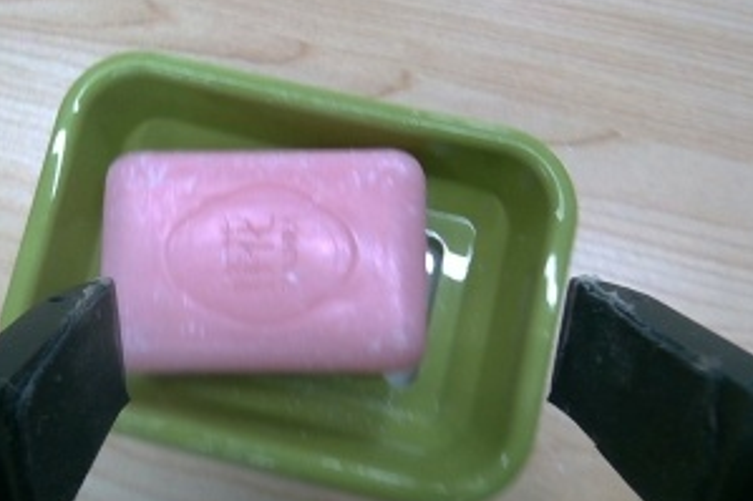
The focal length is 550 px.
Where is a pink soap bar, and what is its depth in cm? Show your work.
Position in the image: (263, 242)
Edges: (101, 260), (424, 260)
Apparent span = 424 - 101 = 323 px
Real span ~ 7.1 cm
Depth = focal length * real span / apparent span = 550 * 7.1 / 323 = 12.1 cm
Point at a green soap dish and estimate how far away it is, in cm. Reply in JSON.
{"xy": [421, 441], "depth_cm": 14.9}
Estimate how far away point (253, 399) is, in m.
0.152
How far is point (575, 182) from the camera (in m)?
0.166
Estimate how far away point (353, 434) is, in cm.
15.1
